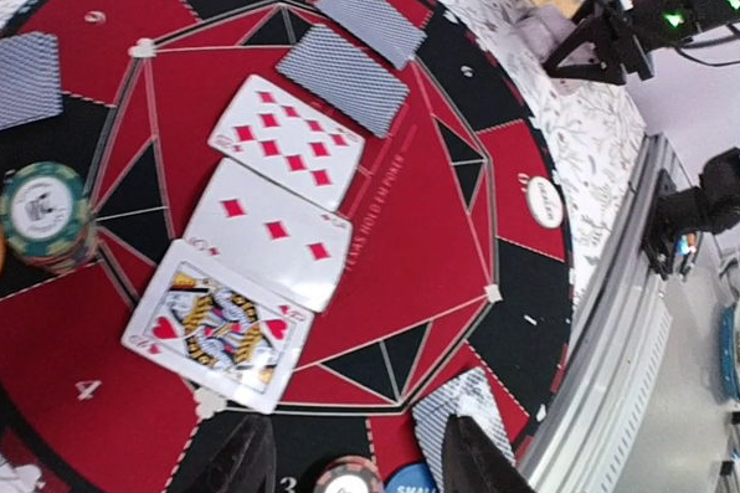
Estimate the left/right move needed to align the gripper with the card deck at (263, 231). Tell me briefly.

Approximately 5.1 cm to the left.

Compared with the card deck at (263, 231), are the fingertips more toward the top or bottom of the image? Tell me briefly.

The fingertips are closer to the bottom edge than the card deck at (263, 231).

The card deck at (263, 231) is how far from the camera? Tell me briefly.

Somewhere near 21.9 cm.

